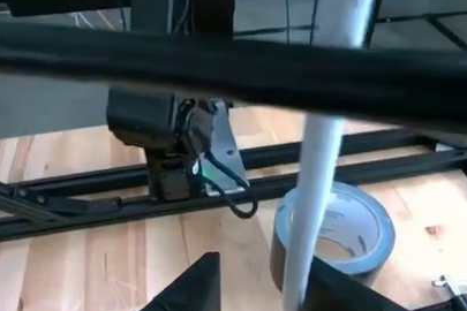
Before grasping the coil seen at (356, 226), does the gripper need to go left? No.
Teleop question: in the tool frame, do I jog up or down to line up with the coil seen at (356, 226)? Down.
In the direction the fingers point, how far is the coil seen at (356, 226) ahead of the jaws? Around 9.4 inches.
